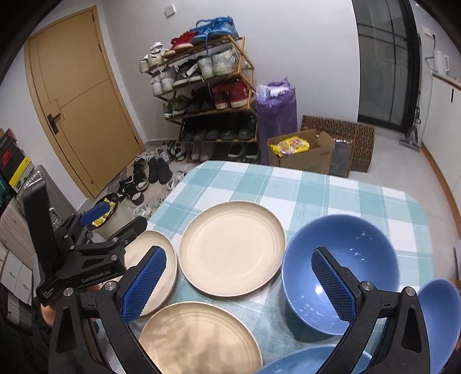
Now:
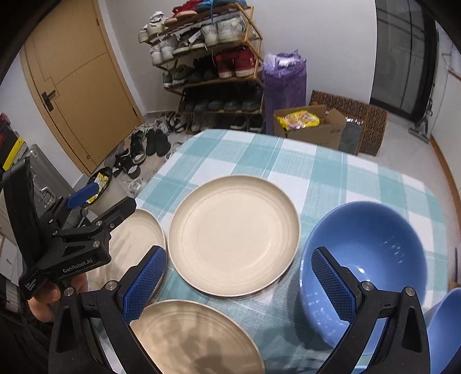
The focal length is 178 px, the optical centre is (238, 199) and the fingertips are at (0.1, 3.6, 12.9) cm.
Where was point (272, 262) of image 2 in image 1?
[264, 269]
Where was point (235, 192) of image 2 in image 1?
[233, 215]
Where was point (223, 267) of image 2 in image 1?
[225, 274]
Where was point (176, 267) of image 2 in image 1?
[186, 276]
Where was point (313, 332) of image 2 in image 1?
[304, 327]
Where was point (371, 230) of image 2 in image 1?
[346, 237]
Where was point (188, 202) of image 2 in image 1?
[194, 224]
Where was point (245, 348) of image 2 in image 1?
[245, 341]
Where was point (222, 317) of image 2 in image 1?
[224, 314]
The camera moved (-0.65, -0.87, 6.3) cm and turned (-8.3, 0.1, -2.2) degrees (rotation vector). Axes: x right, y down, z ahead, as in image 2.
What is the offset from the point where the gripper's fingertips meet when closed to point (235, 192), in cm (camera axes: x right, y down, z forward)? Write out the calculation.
Match in image 1: (233, 215)
Lens distortion: small
Without the rotation = (233, 215) rotated by (8.3, -0.1, 2.2) degrees = (233, 189)
Parallax in y = 189 - 192 = -3 px, too small to triangulate
Depth by eye: about 30.1 cm
Right of the camera = (x - centre x) * depth / focal length = (235 - 238) * 30.1 / 178 = -0.5 cm
Down from the camera = (y - centre y) * depth / focal length = (192 - 199) * 30.1 / 178 = -1.2 cm
From the fingertips = (right, down, depth) - fingertips = (-0.5, -1.2, 30.1) - (0.1, 3.6, 12.9) = (-0.6, -4.8, 17.2) cm
Between the fingers? no
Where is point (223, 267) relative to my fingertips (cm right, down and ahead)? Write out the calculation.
Match in image 1: (225, 274)
Lens distortion: too large to triangulate
Depth by eye: about 24.0 cm
Right of the camera: about -2.2 cm
Down from the camera: about 9.7 cm
From the fingertips = (right, down, depth) - fingertips = (-2.2, 9.7, 24.0) - (0.1, 3.6, 12.9) = (-2.3, 6.1, 11.1) cm
Between the fingers? no
